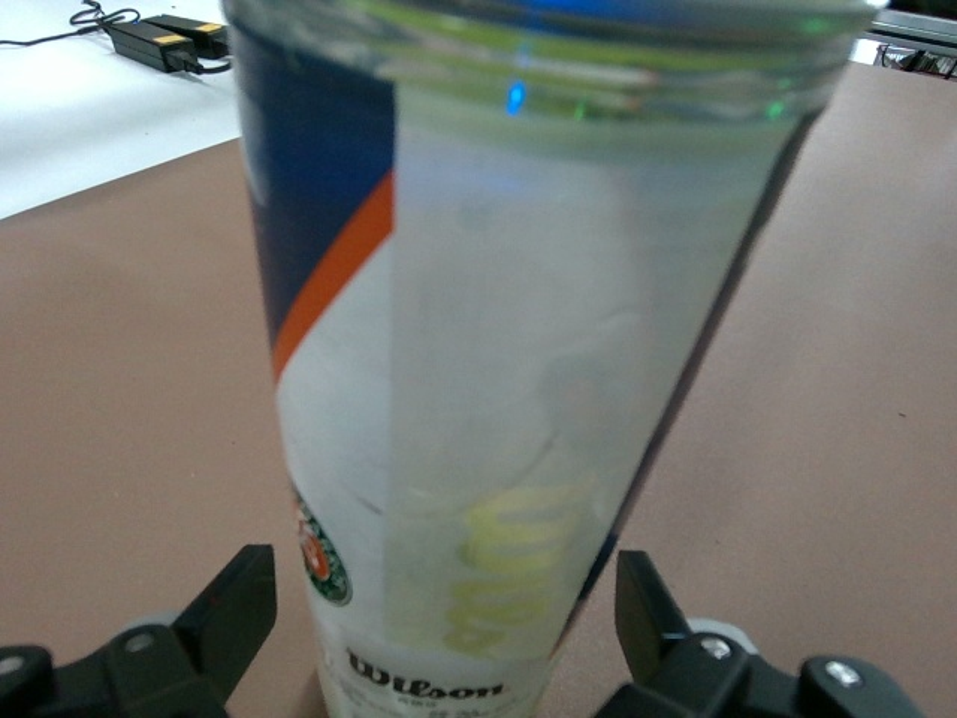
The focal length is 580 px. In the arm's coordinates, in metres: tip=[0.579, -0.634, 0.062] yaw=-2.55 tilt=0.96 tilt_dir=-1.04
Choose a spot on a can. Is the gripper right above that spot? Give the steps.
Can: at (516, 563)
Going straight down, the gripper lands at: (441, 672)
Gap right in the image ≈ 0.012 m
Gap up in the image ≈ -0.027 m (as if seen from straight overhead; perspective puts the point's pixel above the landing spot)
Image right, in the arm's axes = (cos(yaw), sin(yaw)) = (cos(-2.55), sin(-2.55)) = (-0.830, -0.558)
Image up, in the arm's axes = (-sin(yaw), cos(yaw)) = (0.558, -0.830)
Move = gap right * image right + gap up * image up = 0.012 * (-0.830, -0.558) + (-0.027) * (0.558, -0.830) = (-0.025, 0.016) m
Goal = tip + move = (0.579, -0.634) + (-0.025, 0.016) = (0.554, -0.618) m
Length of the move = sqrt((-0.025)^2 + 0.016^2) = 0.030 m
Lined up (within 0.02 m)? 0.030 >= 0.02, so no
